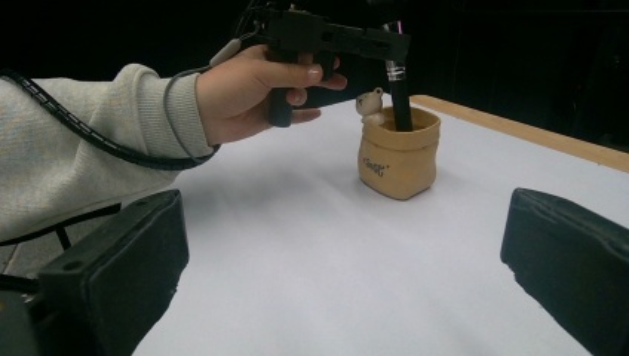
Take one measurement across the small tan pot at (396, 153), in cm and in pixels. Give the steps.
Real size ≈ 7.6 cm
Edge pixels: (360, 149), (435, 155)
Size in pixels = √((435 − 360)² + (155 − 149)²) = 75 px
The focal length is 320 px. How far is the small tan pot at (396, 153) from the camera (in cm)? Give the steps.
Distance from the camera = focal length × real size ÷ size in pixels = 320 × 7.6 ÷ 75 = 32.4 cm
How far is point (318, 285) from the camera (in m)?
0.246
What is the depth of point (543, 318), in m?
0.208
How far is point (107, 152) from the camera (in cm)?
27.3
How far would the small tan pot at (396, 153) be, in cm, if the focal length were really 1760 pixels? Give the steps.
Distance from the camera = focal length × real size ÷ size in pixels = 1760 × 7.6 ÷ 75 = 178.3 cm
